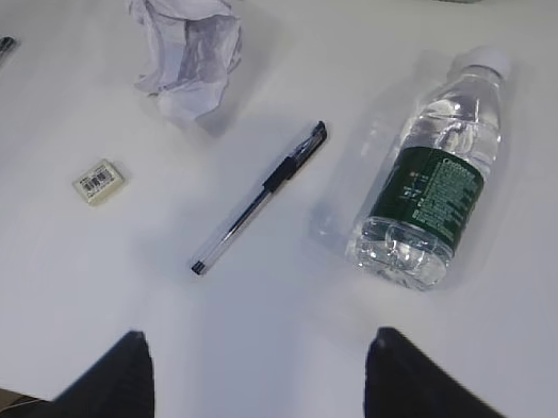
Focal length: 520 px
How far does the bottle seen at 406,244 extend at its longest? I need it in centimetres. Answer: 17.7
What's the camera depth reading for the white waste paper? I need it in centimetres. Answer: 39.9
how wide would u say the bottle seen at 406,244 is
I need it in centimetres. Answer: 5.8
